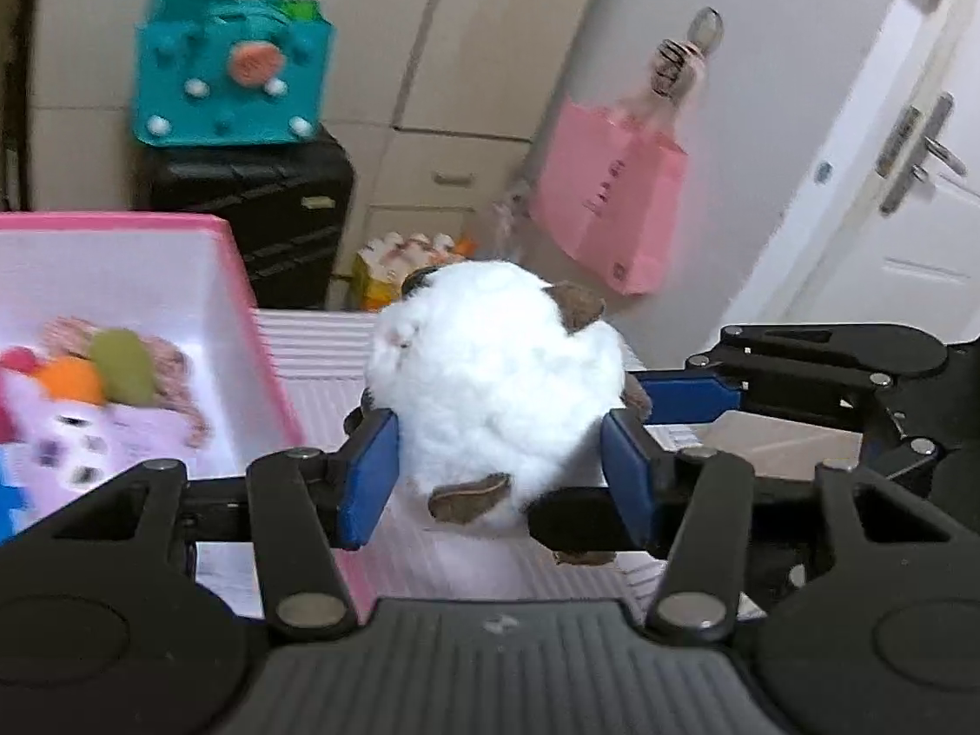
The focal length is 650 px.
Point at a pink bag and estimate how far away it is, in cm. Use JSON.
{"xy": [611, 180], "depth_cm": 114.8}
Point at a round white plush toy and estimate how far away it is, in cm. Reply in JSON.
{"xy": [499, 367], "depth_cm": 14.7}
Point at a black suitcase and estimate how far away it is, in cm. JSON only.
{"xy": [282, 199], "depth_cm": 98.4}
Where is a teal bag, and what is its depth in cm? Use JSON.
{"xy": [229, 69], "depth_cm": 83.6}
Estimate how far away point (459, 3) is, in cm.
116.7
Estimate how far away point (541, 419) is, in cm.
14.3
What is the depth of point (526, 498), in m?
0.144
